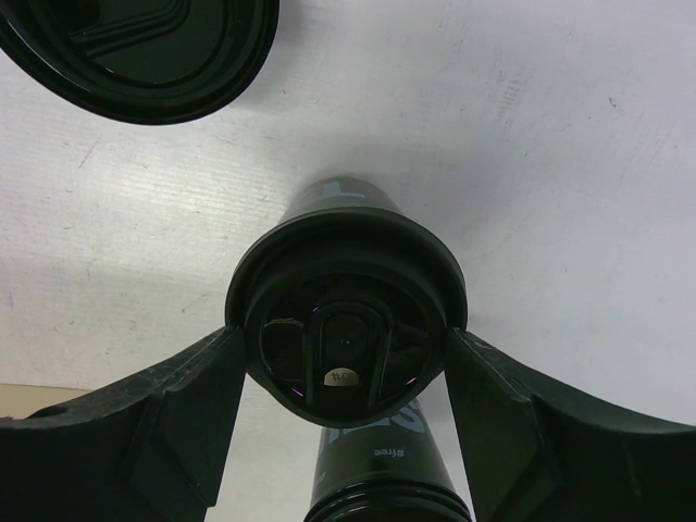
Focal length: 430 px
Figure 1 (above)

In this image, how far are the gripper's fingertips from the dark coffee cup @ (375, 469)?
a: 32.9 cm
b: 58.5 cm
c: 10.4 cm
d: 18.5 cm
c: 10.4 cm
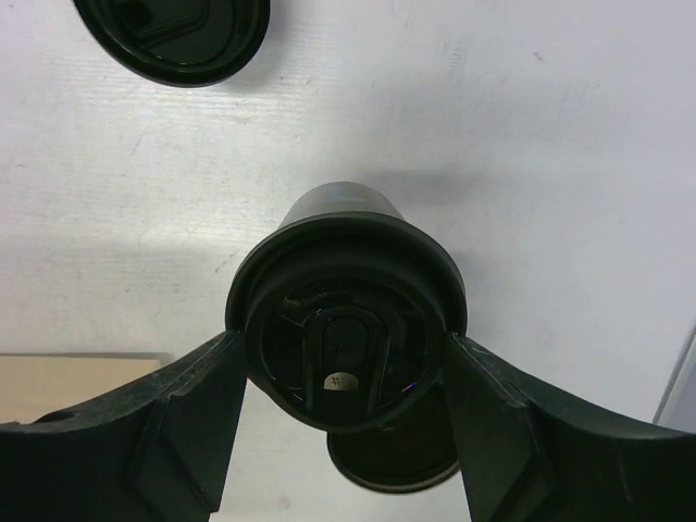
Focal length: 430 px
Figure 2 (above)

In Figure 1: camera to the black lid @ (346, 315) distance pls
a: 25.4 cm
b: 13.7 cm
b: 13.7 cm
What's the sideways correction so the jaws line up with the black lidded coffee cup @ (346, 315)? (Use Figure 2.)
Right by 0.3 cm
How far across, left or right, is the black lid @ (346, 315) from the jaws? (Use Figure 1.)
Right by 0.3 cm
